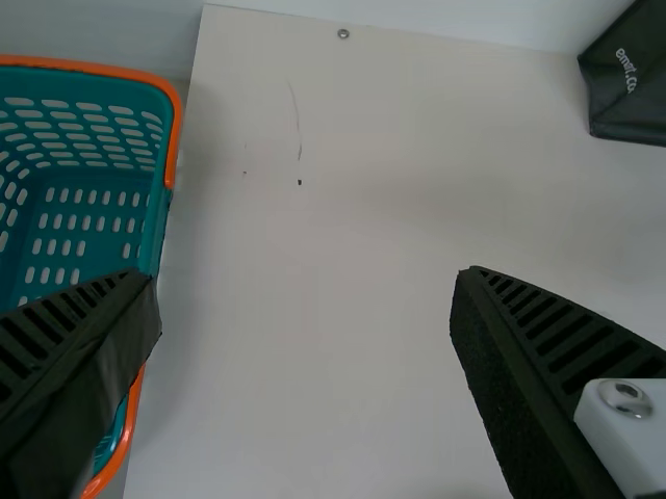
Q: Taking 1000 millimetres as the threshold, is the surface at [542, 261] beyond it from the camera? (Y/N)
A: N
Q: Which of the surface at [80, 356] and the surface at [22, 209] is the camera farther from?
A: the surface at [22, 209]
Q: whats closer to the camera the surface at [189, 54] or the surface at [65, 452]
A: the surface at [65, 452]
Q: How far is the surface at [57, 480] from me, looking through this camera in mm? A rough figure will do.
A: 69 millimetres
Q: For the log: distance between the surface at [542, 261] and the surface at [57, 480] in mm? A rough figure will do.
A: 463 millimetres
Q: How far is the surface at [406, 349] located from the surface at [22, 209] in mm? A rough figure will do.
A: 497 millimetres
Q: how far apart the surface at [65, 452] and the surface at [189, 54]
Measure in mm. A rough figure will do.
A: 583 millimetres
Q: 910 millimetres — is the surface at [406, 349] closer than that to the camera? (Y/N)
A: Y
